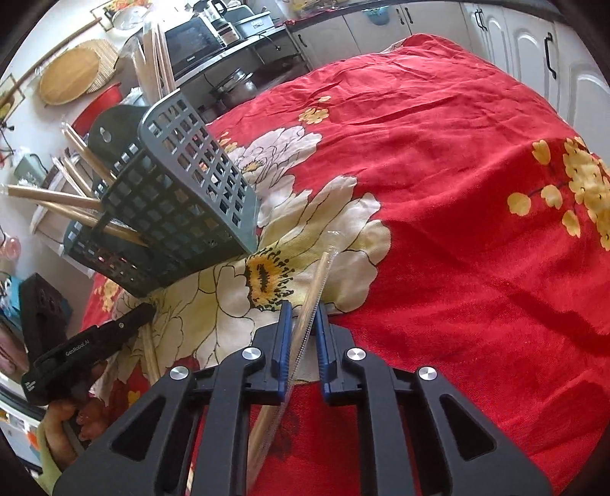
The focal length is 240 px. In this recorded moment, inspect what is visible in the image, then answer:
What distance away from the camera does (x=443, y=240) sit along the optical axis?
0.101m

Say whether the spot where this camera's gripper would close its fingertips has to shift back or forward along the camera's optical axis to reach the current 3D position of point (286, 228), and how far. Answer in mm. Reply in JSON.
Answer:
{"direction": "forward", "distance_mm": 26}

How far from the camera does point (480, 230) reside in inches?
3.73

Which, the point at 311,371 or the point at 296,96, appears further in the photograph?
the point at 296,96

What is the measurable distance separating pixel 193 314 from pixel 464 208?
18.6 cm

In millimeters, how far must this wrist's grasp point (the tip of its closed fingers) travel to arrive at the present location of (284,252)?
40

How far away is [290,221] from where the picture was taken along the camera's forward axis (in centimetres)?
15.4

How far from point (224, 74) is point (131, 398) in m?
1.814

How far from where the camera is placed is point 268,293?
5.40 inches

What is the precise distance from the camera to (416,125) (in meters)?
0.149

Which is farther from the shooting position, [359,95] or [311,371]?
[359,95]

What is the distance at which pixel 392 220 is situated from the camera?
0.115 m

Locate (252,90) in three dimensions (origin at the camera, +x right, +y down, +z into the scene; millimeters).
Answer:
(-279, -895, 1066)

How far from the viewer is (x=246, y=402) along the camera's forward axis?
0.203ft

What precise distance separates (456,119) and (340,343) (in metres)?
0.182

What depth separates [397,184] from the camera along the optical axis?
131 millimetres

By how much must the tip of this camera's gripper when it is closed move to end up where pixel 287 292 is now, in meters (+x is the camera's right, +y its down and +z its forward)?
(-0.010, -0.013, 0.003)

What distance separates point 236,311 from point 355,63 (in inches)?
15.90

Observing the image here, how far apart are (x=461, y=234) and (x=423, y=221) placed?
0.071 feet

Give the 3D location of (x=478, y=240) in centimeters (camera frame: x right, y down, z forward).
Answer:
(8.8, -0.5, 9.3)

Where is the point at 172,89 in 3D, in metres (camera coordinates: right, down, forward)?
(-0.091, -0.113, 0.115)

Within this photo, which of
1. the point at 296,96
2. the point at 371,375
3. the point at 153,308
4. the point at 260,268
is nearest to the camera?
the point at 371,375

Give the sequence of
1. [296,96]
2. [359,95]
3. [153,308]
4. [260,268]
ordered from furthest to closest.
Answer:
1. [296,96]
2. [359,95]
3. [153,308]
4. [260,268]

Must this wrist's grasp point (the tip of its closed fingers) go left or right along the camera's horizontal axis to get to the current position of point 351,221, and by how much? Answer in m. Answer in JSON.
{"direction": "right", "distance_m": 0.026}

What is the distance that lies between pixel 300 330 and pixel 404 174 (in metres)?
0.112

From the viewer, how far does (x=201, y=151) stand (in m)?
0.137

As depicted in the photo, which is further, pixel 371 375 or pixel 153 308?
pixel 153 308
